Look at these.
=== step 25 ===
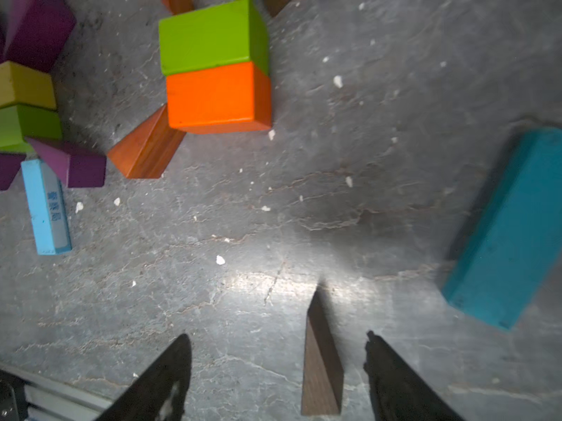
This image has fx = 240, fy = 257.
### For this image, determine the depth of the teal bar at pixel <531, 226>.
10.9 cm

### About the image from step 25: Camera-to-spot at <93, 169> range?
20.1 cm

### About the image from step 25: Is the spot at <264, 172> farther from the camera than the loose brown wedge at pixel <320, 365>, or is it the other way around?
the spot at <264, 172>

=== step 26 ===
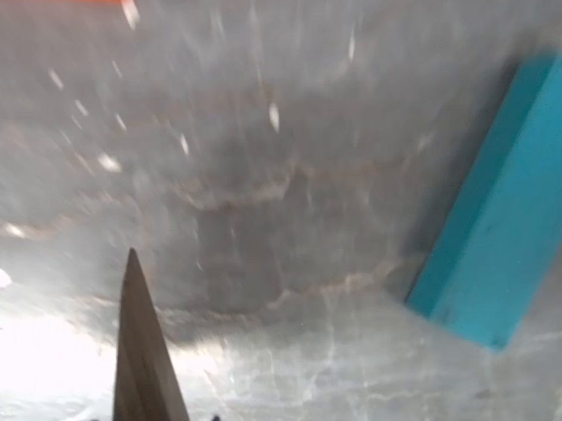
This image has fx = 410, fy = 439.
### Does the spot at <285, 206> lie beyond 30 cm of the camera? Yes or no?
no

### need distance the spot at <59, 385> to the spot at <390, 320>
12.6 cm

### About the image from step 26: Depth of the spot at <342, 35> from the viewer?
15.1 cm

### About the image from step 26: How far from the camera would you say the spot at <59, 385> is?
13.4 cm

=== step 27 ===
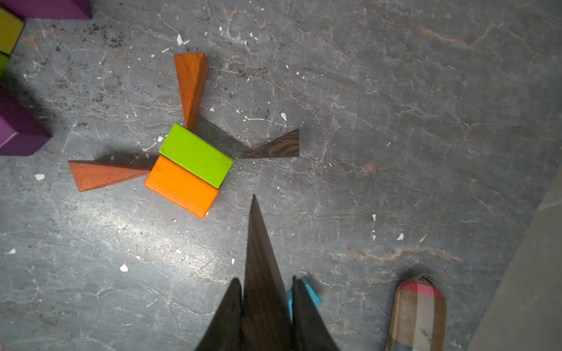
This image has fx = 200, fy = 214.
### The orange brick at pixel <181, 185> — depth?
17.8 cm

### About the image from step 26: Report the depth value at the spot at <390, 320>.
16.9 cm

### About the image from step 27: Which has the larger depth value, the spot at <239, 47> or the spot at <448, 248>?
the spot at <448, 248>

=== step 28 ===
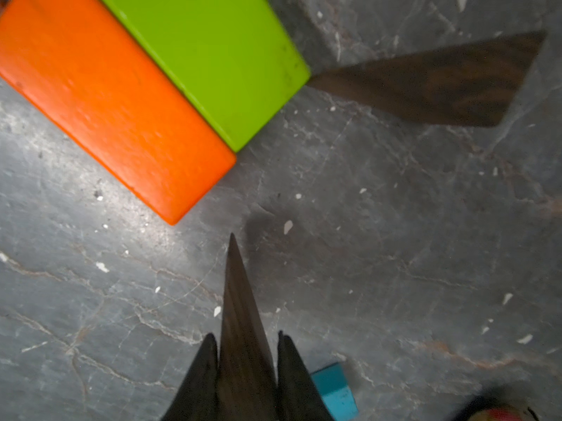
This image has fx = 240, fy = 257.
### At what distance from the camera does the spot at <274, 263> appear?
11.8 cm

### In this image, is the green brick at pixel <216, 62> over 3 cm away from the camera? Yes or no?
yes

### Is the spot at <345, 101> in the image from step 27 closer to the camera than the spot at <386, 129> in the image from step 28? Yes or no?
no

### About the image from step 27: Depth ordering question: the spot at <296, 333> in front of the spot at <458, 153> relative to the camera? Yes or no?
yes

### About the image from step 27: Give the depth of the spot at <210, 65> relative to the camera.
20.1 cm

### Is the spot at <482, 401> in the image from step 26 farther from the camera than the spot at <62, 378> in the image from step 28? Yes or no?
yes

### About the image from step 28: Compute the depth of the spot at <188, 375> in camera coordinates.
6.8 cm

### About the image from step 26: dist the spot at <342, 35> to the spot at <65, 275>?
12.6 cm

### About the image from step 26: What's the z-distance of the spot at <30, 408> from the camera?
13.2 cm

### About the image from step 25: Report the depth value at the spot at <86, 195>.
22.4 cm

